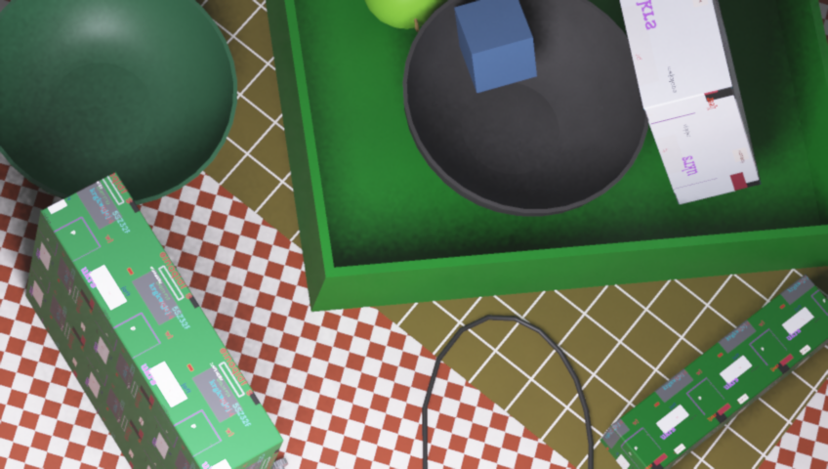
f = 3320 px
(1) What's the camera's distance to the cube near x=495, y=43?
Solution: 240 cm
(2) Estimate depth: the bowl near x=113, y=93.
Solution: 242 cm
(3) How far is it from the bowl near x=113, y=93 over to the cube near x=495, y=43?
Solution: 28 cm
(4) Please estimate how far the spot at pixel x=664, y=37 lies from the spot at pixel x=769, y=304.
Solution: 23 cm
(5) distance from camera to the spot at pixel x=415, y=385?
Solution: 239 cm
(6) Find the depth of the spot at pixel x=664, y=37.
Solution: 231 cm
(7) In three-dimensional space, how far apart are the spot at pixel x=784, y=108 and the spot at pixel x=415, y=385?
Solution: 37 cm
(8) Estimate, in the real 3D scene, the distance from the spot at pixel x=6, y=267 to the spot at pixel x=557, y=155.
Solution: 42 cm
